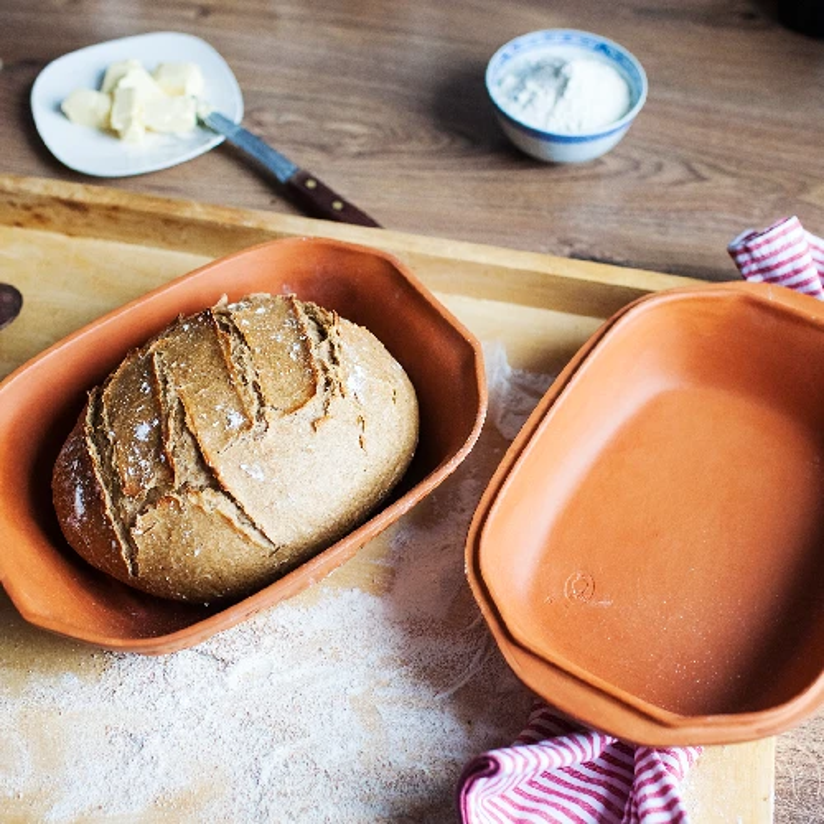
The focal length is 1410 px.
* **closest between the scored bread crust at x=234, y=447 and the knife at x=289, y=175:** the scored bread crust
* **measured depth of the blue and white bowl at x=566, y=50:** 1.246m
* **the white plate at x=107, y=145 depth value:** 1.238m
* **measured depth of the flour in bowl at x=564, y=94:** 1.186m
